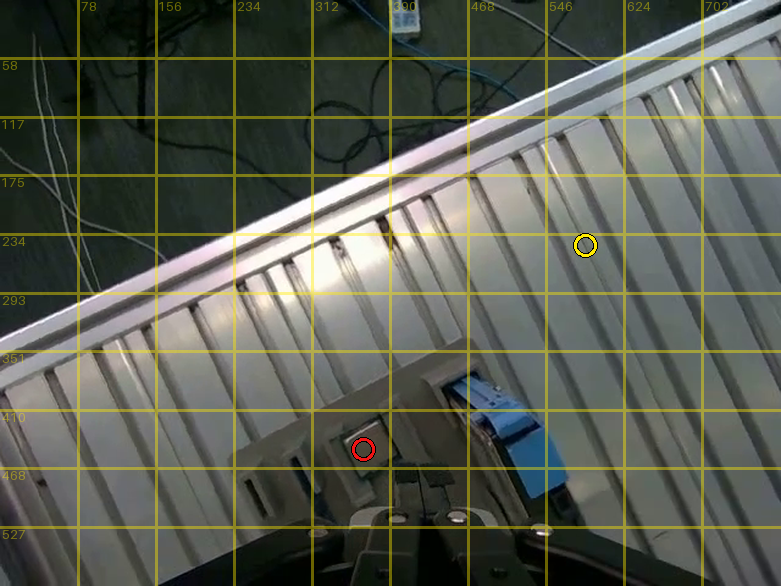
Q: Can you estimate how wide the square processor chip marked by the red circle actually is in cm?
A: 3.2 cm
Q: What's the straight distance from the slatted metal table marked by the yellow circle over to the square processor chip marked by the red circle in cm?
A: 23.7 cm
